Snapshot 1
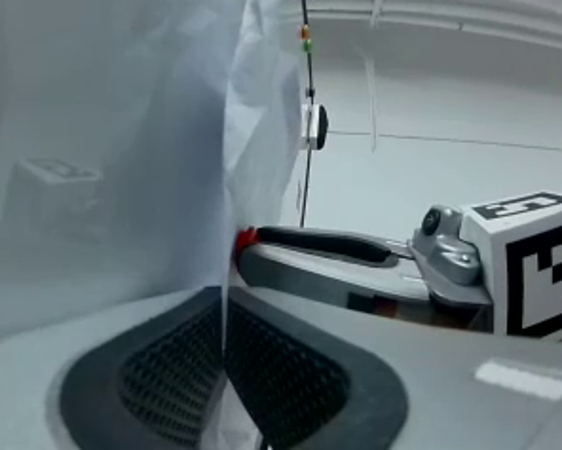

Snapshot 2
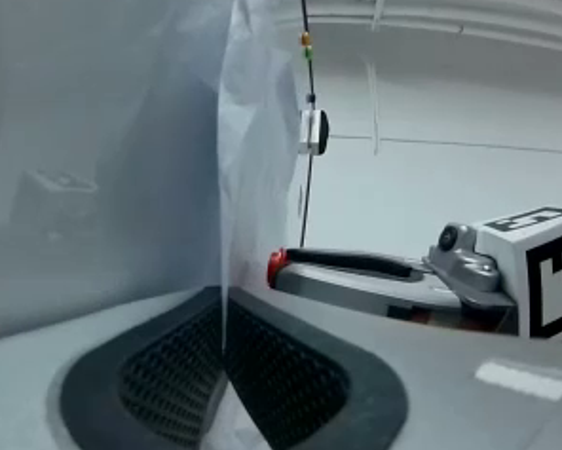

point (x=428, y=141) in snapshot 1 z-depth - 1.6 m
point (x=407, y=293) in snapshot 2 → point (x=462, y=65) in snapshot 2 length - 2.3 m
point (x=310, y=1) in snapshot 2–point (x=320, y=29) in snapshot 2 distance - 0.6 m
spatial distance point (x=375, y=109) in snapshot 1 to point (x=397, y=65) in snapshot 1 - 0.4 m
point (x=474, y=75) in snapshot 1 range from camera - 1.7 m
